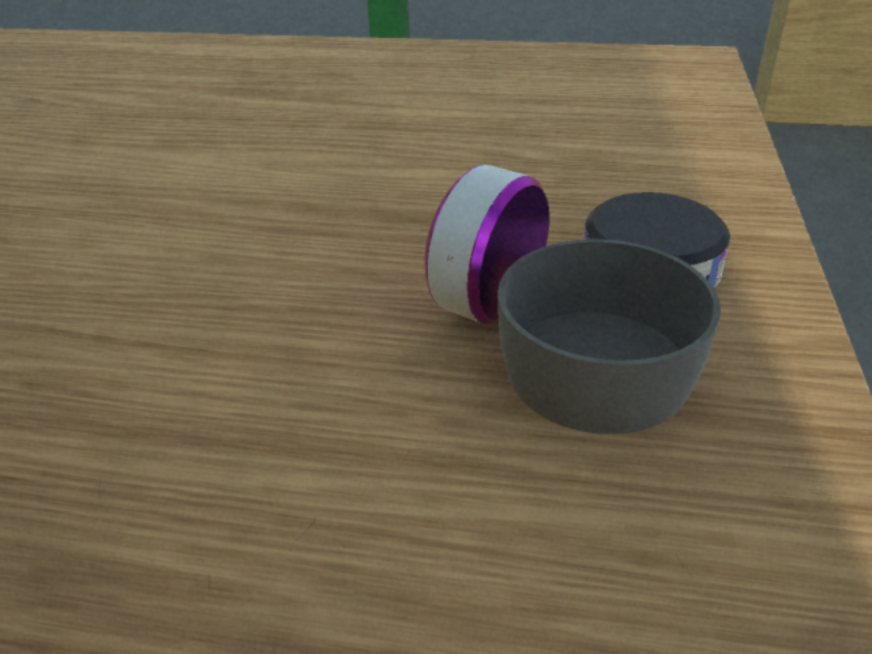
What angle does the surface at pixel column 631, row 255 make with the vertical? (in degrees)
1
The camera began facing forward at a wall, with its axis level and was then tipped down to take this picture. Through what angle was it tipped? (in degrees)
37
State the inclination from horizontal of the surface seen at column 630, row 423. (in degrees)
78
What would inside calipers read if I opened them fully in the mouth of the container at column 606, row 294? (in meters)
0.101
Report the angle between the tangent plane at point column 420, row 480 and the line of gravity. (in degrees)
90
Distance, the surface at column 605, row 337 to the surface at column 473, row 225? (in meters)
0.099
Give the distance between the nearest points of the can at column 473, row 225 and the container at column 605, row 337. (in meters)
0.008
